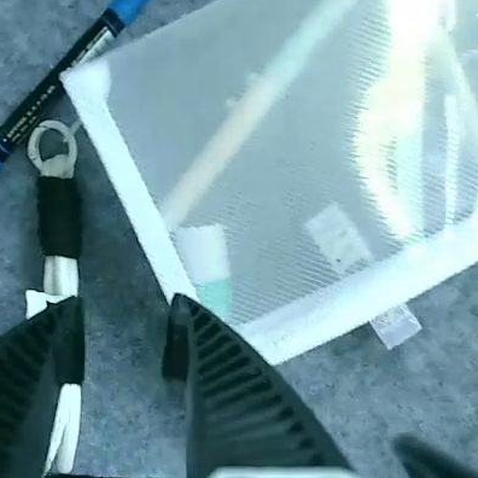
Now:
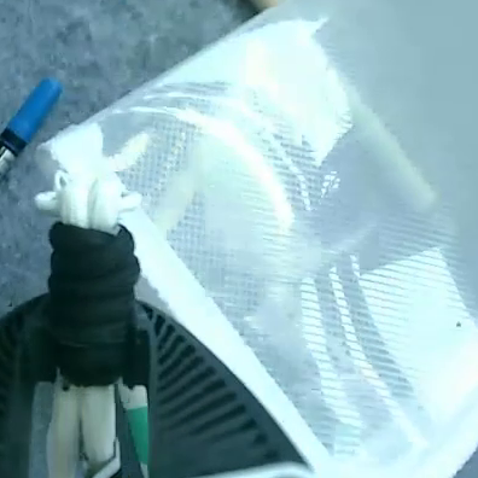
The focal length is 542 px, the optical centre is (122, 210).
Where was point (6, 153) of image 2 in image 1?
[107, 34]
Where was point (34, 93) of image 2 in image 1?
out of view
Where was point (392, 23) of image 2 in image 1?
out of view
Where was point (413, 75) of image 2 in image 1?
out of view
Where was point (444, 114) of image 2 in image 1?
out of view
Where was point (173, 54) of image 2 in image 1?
out of view
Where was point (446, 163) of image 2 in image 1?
out of view
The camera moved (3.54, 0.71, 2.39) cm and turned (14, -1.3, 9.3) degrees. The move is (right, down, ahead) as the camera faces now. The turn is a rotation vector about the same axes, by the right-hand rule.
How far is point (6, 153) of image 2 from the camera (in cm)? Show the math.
In image 1: (107, 34)
Lens distortion: small
With the camera's turn undone = (107, 34) rotated by (-14, 1.3, -9.3) degrees = (103, 175)
Disparity in x = 103 - 6 = 97 px
Pixels from centre = 103 - 122 = -19 px
Depth = (focal length * move right - pixels from centre * move ahead) / disparity = (542 * 3.54 - (-19) * 2.39) / 97 = (1918.68 - (-45.41)) / 97 = 1964.09 / 97 = 20.2 cm
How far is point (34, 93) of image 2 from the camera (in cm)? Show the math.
In image 1: out of view, so can't triangulate
Depth by eye ~ 21.2 cm
